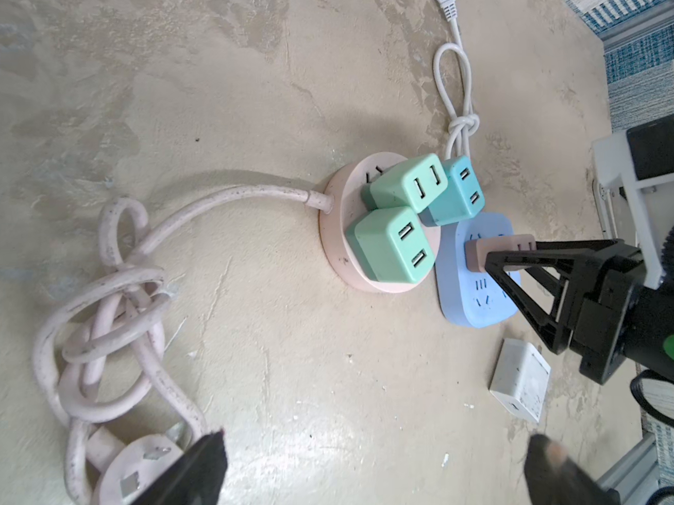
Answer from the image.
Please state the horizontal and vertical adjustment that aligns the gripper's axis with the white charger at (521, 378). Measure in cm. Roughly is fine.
right by 15 / down by 20
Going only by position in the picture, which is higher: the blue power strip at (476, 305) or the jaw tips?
The blue power strip at (476, 305)
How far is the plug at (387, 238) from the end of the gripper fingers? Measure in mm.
112
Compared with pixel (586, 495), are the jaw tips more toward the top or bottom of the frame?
Top
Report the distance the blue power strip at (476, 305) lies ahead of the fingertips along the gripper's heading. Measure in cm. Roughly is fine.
18
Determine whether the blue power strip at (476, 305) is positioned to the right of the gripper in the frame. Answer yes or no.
Yes
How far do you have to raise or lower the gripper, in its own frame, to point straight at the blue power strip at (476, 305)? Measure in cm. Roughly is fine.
down by 12
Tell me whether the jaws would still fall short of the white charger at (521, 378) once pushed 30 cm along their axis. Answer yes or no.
No
